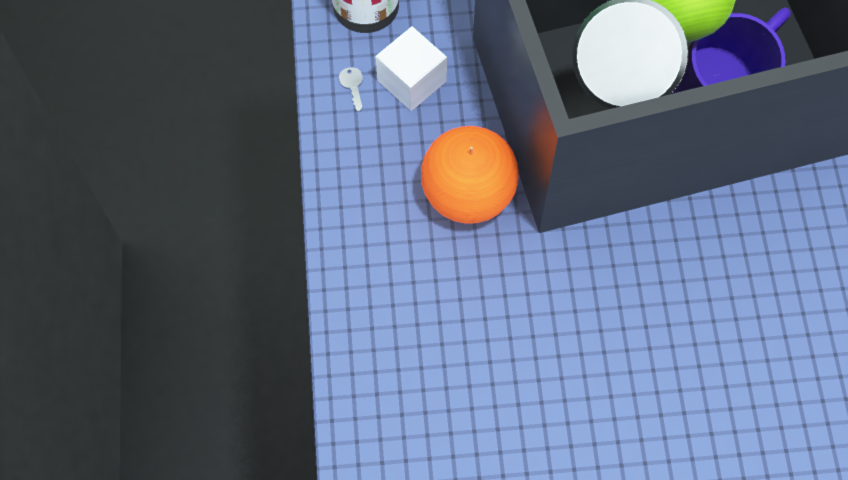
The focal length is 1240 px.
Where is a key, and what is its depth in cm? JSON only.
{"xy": [352, 84], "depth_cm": 110.2}
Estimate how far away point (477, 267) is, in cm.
103.5
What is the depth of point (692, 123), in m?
0.931
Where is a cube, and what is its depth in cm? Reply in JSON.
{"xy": [411, 68], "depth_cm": 106.1}
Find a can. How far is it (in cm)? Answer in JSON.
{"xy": [629, 53], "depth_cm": 92.2}
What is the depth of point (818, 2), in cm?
107.5
